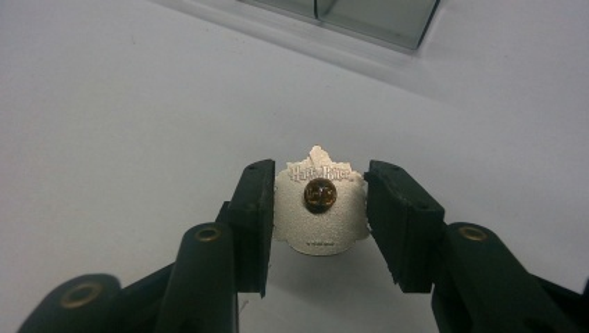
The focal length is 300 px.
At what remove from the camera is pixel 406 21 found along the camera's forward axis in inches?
7.07

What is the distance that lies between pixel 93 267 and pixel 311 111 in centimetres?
12.9

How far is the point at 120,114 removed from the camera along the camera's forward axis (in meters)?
0.170

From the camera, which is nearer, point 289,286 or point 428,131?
point 289,286

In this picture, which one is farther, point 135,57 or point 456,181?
point 135,57

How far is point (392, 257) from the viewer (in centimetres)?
7.9

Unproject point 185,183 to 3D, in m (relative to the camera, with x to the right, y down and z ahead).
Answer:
(-0.054, 0.008, 0.150)

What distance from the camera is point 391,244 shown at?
0.080 m

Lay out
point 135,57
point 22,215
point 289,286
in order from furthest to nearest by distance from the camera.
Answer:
point 135,57
point 22,215
point 289,286

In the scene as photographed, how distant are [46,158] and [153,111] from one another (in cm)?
6.1

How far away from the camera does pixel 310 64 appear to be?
0.175 m

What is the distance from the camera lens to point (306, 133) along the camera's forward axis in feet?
0.515

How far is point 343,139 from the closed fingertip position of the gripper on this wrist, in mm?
50

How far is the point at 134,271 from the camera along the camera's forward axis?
0.134 metres

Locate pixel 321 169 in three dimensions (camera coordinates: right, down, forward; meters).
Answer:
(0.009, 0.001, 0.097)

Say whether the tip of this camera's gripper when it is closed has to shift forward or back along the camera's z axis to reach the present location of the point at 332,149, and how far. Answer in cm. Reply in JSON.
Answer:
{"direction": "forward", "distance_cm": 4.0}

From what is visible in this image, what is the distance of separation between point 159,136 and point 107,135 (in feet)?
0.098

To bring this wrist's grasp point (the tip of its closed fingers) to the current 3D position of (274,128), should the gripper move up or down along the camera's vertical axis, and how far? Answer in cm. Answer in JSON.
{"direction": "up", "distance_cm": 2.9}

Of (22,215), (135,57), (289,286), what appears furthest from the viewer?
(135,57)

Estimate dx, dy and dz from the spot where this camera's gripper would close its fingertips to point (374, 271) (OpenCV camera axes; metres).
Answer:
(0.026, 0.036, 0.016)

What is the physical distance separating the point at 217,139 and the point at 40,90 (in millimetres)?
118

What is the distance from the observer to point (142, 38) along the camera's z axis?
0.192 meters

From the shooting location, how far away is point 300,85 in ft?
0.557

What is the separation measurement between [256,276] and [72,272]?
113mm

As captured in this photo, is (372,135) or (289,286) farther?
(372,135)

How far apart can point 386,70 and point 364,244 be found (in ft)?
0.326

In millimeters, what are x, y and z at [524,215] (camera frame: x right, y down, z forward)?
(103, 22, 133)
